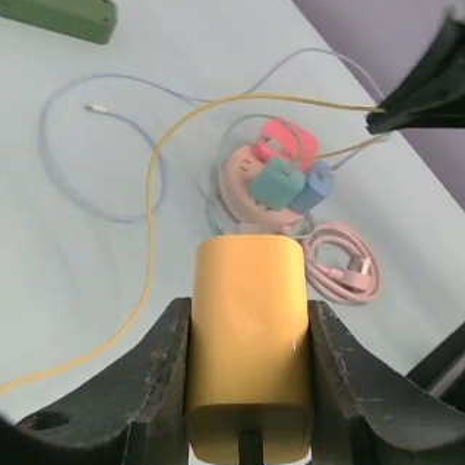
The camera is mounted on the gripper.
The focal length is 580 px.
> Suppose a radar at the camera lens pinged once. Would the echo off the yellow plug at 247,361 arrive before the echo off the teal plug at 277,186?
Yes.
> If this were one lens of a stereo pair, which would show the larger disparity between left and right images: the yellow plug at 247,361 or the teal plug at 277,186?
The yellow plug.
